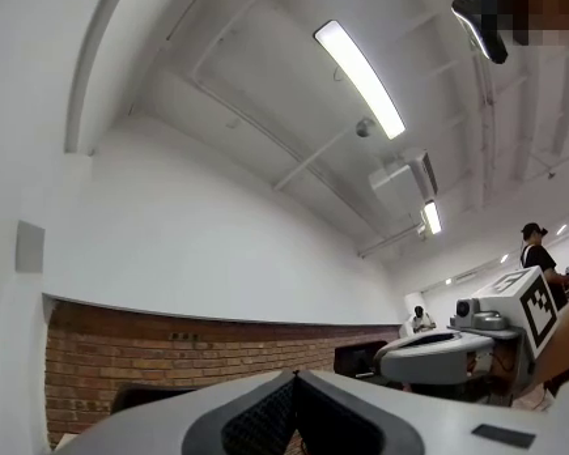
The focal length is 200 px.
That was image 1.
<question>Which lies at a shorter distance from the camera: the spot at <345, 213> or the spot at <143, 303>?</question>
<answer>spot at <143, 303></answer>
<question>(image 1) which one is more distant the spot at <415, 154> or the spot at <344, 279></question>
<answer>spot at <344, 279></answer>
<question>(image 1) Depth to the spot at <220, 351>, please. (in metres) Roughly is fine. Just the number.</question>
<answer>1.2</answer>
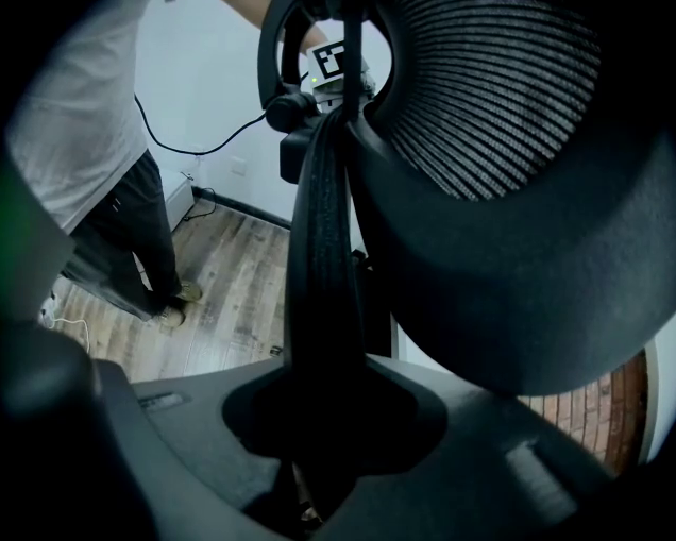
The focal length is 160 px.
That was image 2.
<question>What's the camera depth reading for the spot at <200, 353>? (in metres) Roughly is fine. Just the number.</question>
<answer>0.7</answer>
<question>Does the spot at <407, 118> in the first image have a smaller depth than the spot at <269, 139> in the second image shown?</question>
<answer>No.</answer>
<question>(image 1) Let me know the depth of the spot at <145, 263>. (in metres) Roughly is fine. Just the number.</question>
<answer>1.1</answer>
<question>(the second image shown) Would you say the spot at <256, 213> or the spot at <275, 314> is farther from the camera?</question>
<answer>spot at <256, 213></answer>
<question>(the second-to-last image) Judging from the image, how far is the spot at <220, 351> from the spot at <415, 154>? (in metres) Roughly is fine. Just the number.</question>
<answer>2.9</answer>
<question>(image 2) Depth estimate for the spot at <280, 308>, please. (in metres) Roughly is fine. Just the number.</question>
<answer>1.0</answer>
